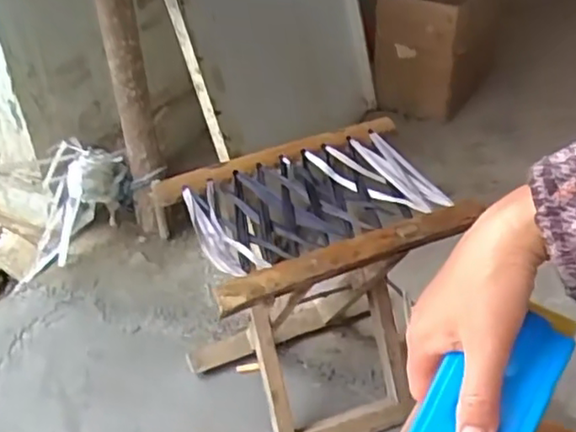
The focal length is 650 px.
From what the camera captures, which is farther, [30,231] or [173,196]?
[30,231]

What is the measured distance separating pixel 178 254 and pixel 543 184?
0.78 m

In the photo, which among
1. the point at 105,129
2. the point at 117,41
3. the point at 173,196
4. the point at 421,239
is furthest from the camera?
the point at 105,129

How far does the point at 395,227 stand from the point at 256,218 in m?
0.15

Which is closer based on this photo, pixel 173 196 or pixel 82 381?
pixel 173 196

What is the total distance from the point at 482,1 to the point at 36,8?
798 millimetres

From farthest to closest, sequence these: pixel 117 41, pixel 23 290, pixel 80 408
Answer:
pixel 23 290 > pixel 117 41 > pixel 80 408

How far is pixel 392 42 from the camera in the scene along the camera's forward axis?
4.221 ft

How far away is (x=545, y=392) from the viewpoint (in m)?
0.34

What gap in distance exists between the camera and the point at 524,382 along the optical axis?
1.108ft

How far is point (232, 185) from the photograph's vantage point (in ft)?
2.27

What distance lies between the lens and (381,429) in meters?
0.74

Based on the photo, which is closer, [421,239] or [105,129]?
[421,239]

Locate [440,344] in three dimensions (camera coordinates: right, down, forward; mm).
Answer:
(84, 70, 351)

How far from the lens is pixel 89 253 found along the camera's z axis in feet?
3.40

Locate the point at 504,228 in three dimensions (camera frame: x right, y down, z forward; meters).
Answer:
(0.114, 0.007, 0.338)

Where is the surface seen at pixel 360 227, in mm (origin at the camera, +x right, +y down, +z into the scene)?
(70, 11, 622)

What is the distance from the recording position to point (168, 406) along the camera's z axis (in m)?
0.80

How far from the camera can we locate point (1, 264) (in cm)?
104.0

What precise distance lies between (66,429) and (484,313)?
0.61 metres

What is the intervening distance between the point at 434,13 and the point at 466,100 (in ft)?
0.82

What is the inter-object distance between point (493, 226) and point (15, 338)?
2.466 feet

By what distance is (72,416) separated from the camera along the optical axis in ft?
2.58
